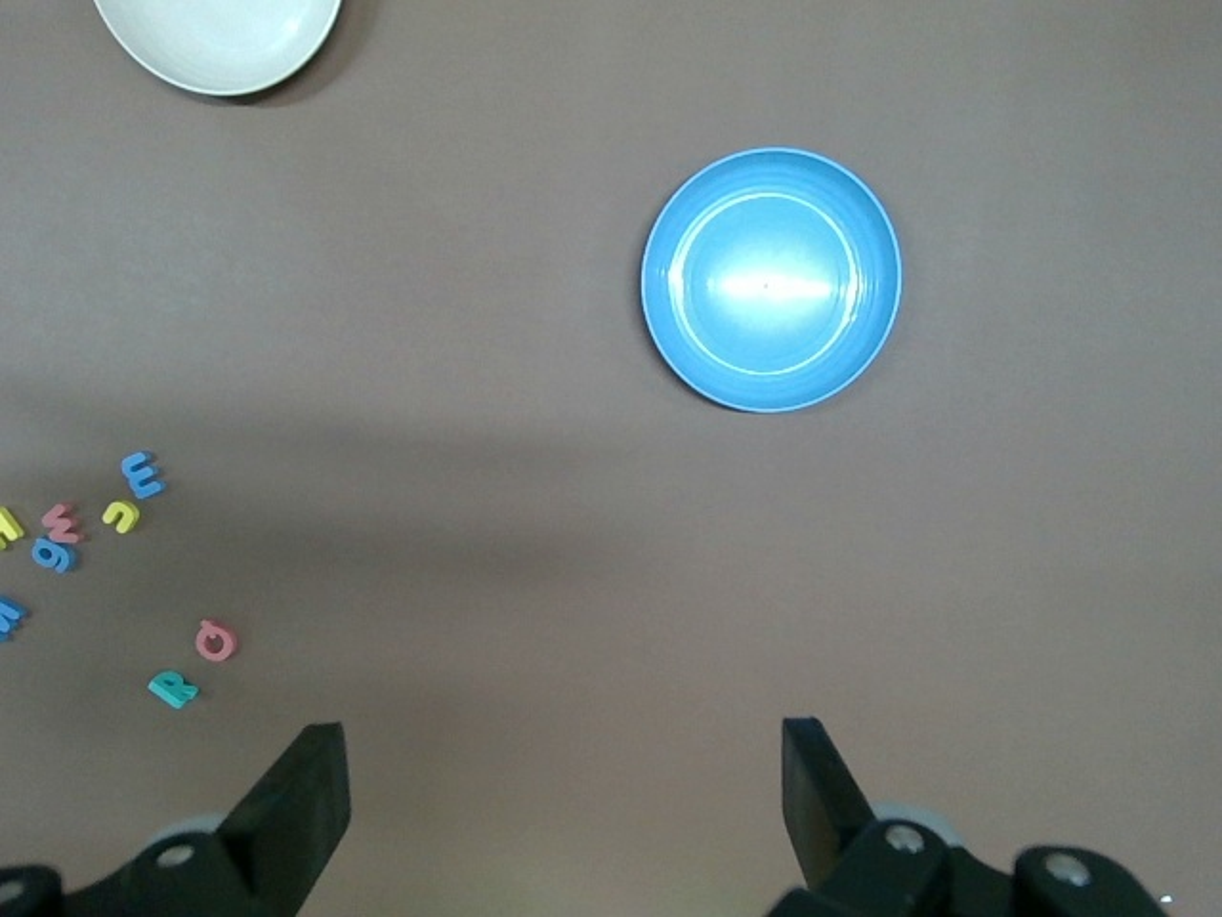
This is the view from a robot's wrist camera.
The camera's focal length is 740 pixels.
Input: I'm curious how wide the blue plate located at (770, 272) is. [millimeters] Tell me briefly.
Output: The blue plate located at (770, 272) is roughly 194 millimeters across.
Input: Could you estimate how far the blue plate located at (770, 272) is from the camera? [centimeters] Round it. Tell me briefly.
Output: The blue plate located at (770, 272) appears at a camera distance of 57 centimeters.
